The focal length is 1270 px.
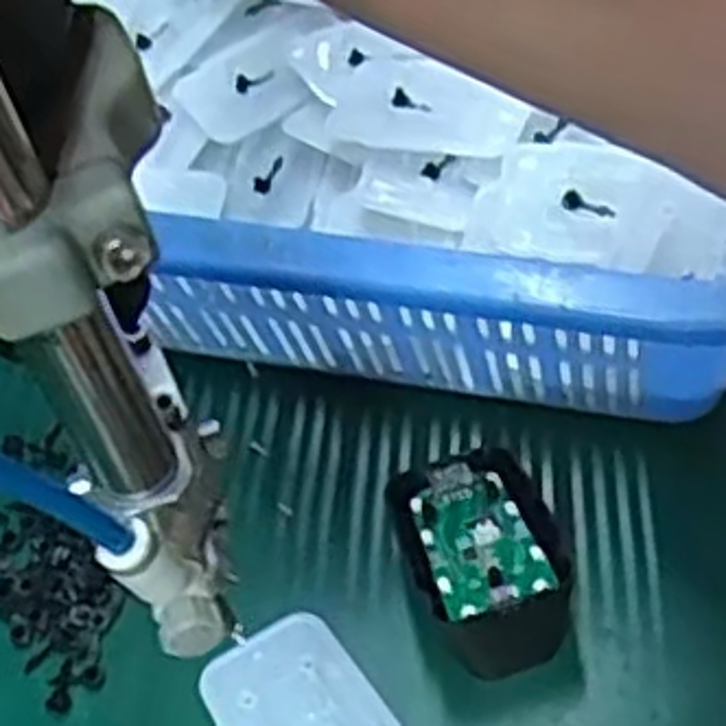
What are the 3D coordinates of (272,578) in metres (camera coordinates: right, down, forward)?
(-0.029, 0.069, 0.404)

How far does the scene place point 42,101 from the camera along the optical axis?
17.2cm

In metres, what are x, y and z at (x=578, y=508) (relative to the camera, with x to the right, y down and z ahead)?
(0.071, 0.048, 0.414)

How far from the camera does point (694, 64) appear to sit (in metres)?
0.208

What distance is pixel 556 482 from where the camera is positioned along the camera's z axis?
421 millimetres

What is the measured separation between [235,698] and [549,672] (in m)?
0.096

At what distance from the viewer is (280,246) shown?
0.357 m

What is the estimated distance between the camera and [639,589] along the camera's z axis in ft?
1.258

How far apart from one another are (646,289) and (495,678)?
128 millimetres

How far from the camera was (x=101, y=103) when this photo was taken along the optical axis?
174mm

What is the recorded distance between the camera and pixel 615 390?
0.398 metres

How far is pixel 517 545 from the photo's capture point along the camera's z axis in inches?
14.54

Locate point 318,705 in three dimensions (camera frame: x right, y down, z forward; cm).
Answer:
(-1.4, 10.3, 37.6)

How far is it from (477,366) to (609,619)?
0.092 m

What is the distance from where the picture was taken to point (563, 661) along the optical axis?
14.81 inches

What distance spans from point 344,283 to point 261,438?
0.113 meters
